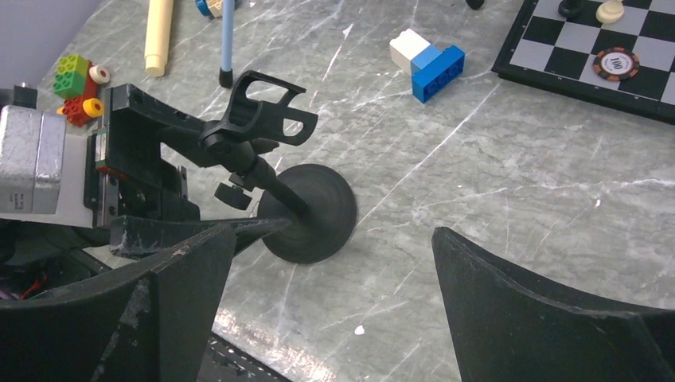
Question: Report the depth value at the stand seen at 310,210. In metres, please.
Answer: approximately 0.382 m

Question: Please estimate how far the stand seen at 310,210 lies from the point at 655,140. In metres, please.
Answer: approximately 0.356 m

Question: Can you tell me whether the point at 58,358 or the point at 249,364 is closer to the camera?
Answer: the point at 58,358

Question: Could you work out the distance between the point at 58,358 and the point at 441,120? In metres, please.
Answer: approximately 0.393 m

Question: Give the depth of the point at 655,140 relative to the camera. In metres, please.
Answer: approximately 0.340 m

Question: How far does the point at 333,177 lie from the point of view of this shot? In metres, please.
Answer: approximately 0.392 m

